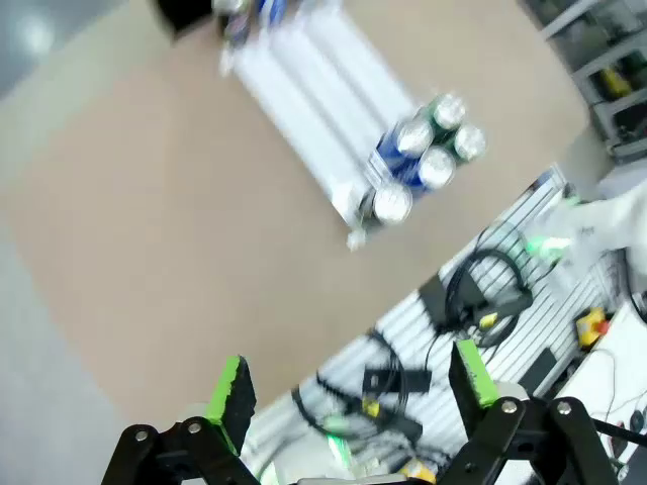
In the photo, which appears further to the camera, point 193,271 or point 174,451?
point 193,271

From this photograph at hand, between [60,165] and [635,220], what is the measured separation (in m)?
1.068

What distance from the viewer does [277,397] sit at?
1.823 ft

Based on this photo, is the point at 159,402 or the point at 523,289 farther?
the point at 523,289

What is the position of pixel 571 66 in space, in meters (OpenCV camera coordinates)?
(1.651, -1.194, 1.811)

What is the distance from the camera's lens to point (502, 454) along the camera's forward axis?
7.7 centimetres

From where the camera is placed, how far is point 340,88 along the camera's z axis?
1.906 feet

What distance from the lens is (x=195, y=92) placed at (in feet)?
1.791

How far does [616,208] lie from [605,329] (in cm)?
36.4

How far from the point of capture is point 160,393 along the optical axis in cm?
52.5

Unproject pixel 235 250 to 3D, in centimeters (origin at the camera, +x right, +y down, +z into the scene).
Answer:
(-13.5, 0.6, 55.5)

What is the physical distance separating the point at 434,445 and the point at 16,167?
1.965 metres

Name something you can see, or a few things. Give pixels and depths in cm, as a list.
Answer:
- rack (314, 81): 57.4 cm

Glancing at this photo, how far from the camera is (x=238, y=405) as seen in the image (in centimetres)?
12.5

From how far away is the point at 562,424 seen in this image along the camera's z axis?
8.1cm

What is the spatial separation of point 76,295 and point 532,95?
3.175 ft

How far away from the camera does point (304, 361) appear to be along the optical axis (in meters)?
0.566

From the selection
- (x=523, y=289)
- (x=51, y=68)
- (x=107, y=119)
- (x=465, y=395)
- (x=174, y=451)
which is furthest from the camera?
(x=51, y=68)
